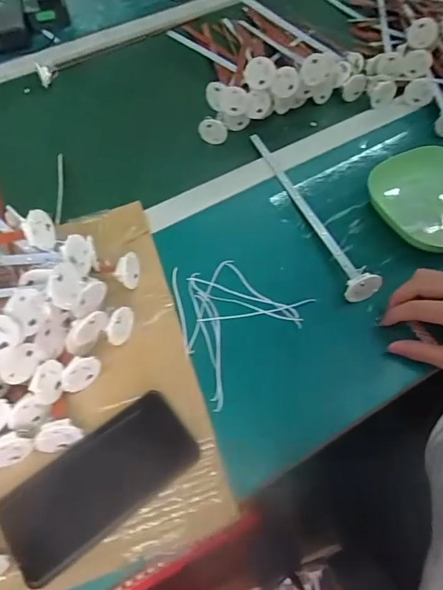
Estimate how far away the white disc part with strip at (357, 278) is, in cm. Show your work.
Endpoints: (250, 140), (379, 289)
Actual span ≈ 23.9 cm
Span in the image = sqrt((379 - 250)^2 + (289 - 140)^2) = 197 px
Focal length ≈ 440 px
Distance = focal length * actual span / span in the image = 440 * 23.9 / 197 = 53.4 cm
